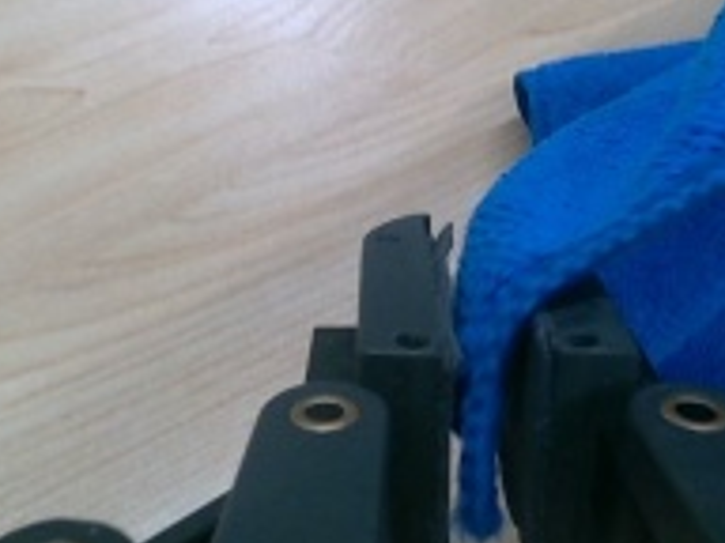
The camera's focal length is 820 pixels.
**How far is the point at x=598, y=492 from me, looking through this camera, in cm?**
7.3

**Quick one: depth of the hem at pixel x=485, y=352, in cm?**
8.5

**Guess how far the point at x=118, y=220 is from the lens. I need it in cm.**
18.9

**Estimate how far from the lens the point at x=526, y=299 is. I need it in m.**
0.087

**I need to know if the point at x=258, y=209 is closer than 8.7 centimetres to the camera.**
Nope.

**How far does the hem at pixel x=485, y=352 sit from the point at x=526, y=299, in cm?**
0.7

